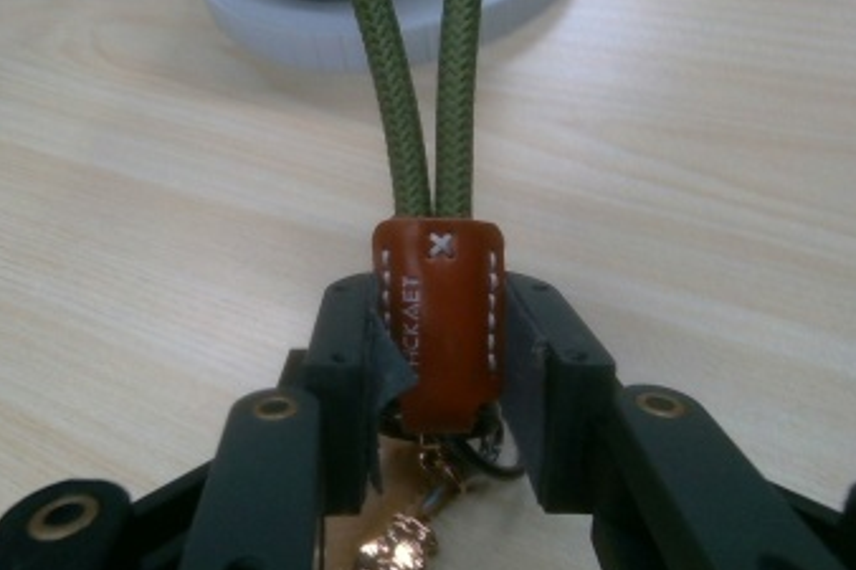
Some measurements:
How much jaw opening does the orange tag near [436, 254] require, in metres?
0.018 metres
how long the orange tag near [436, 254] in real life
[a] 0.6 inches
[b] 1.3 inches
b
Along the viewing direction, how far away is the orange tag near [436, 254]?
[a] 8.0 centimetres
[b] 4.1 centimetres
a
